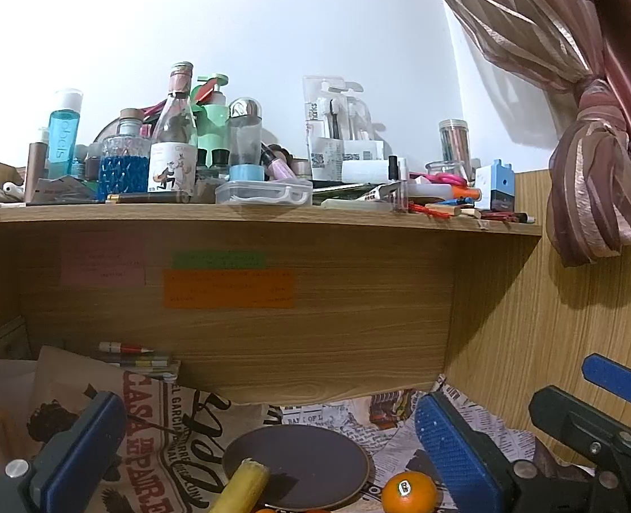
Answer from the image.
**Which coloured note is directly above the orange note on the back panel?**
The green note

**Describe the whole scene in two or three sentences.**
A wooden desk nook has a shelf crowded with bottles, pump dispensers and small containers, with a tied curtain hanging at the upper right. Below the shelf, a dark round plate, an orange fruit with a sticker and a yellowish elongated item rest on newspaper-style printed paper. Blue and black gripper parts show at the lower edges.

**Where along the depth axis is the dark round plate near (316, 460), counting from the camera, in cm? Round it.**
Roughly 42 cm.

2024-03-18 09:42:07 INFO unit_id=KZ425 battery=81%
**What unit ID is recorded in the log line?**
The unit ID recorded is KZ425.

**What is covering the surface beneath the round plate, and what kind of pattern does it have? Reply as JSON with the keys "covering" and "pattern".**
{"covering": "paper-like sheet", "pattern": "newspaper-style print"}

